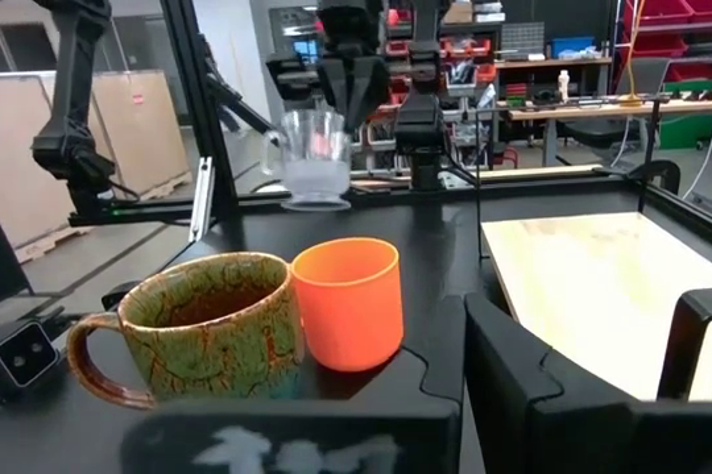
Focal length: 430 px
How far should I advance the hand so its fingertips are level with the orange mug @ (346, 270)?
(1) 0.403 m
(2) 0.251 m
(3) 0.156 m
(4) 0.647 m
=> (2) 0.251 m
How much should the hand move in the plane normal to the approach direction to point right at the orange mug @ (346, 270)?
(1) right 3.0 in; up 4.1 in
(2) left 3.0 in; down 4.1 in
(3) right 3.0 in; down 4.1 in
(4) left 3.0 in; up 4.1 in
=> (2) left 3.0 in; down 4.1 in
